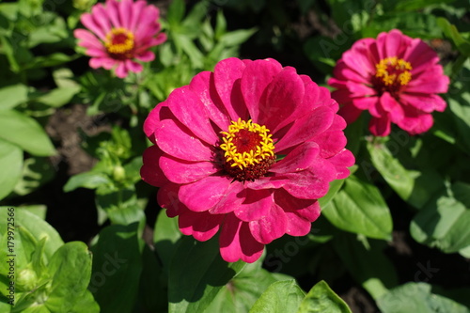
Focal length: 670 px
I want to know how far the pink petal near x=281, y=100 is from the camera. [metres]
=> Depth: 0.275 metres.
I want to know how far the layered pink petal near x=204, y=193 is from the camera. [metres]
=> Depth: 0.259 metres.
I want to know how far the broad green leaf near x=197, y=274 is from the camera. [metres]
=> Depth: 0.286 metres.
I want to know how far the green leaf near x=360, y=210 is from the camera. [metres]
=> Depth: 0.351 metres.
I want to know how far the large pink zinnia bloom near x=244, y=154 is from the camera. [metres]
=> Depth: 0.276 metres.
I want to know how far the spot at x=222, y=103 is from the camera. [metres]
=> Depth: 0.287 metres.
